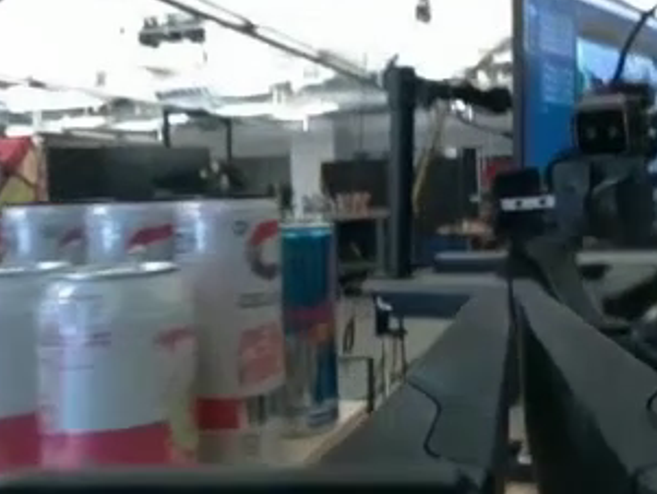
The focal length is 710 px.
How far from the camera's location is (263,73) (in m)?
5.608

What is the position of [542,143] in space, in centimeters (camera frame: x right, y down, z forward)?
(32.2, -15.6, 102.3)

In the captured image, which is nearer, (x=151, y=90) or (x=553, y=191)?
(x=553, y=191)

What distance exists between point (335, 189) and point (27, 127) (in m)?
2.450

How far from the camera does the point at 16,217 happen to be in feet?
1.434

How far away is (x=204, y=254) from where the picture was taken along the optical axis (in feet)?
1.267

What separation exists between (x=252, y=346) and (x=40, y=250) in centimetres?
13.8

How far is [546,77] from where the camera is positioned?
1.029 meters

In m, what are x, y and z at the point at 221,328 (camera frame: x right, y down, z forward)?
(-0.053, 0.042, 0.386)

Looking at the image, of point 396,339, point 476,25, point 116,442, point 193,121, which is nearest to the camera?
point 116,442

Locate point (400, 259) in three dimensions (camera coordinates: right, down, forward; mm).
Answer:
(135, 21, 1299)

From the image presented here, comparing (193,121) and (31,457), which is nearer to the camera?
(31,457)

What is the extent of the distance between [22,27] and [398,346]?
5066 mm

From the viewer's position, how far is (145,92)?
5.758 metres

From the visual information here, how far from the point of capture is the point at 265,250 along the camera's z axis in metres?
0.395

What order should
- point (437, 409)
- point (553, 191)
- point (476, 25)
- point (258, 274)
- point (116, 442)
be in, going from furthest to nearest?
1. point (476, 25)
2. point (553, 191)
3. point (258, 274)
4. point (116, 442)
5. point (437, 409)

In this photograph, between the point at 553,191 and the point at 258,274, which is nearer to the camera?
the point at 258,274

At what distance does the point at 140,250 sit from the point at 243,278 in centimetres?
6.5

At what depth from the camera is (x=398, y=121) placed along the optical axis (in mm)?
1282

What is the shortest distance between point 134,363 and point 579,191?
327mm

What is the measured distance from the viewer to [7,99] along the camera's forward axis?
227.34 inches

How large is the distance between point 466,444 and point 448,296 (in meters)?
1.124

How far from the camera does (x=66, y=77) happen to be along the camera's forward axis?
5.692m
